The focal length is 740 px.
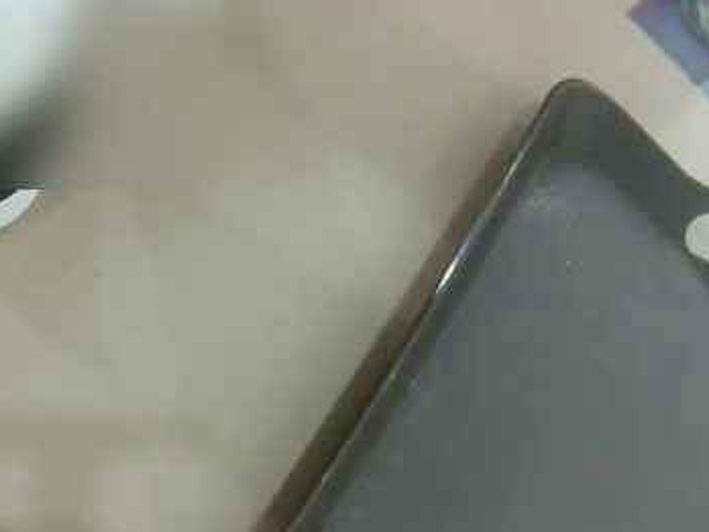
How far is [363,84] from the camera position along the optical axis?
1.020 ft

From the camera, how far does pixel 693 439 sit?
1.076 feet

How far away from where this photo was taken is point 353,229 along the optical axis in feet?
0.95

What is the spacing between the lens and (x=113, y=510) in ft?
0.75

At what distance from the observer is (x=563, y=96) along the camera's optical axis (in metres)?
0.32

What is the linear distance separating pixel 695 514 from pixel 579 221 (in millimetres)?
151

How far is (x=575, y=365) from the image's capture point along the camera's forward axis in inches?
12.19

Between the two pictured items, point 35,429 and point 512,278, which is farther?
point 512,278

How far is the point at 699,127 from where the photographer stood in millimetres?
394

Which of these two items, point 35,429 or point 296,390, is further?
point 296,390

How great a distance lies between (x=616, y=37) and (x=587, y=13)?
21 mm

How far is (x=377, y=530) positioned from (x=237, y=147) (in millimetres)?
154

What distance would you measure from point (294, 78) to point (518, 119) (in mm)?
109

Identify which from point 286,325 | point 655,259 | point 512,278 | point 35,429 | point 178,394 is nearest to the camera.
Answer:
point 35,429

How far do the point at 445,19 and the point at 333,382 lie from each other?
18.2 centimetres

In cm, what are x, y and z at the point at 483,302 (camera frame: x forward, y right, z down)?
(29.9, 5.3, 1.4)

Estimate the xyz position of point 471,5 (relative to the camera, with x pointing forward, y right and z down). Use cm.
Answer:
(34.9, 6.0, -12.9)

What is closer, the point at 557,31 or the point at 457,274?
the point at 457,274

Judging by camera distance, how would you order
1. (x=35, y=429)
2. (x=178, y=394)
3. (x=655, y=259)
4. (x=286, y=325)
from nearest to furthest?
(x=35, y=429) → (x=178, y=394) → (x=286, y=325) → (x=655, y=259)

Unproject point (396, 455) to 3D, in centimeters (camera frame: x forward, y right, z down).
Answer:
(26.7, 1.6, 7.0)

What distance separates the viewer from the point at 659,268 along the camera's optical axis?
1.132ft

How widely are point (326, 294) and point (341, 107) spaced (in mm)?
81

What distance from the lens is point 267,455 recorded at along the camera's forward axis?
253 millimetres
